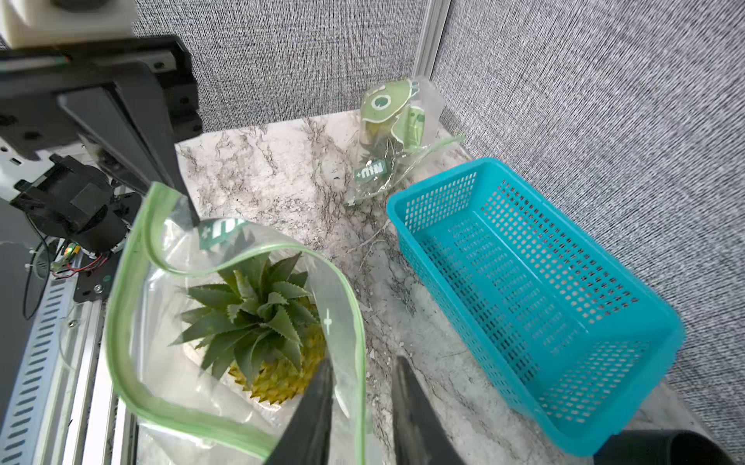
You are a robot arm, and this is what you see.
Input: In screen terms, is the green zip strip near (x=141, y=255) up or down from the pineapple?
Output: up
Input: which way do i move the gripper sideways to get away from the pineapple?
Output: right
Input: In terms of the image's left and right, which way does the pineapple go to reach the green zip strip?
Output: left
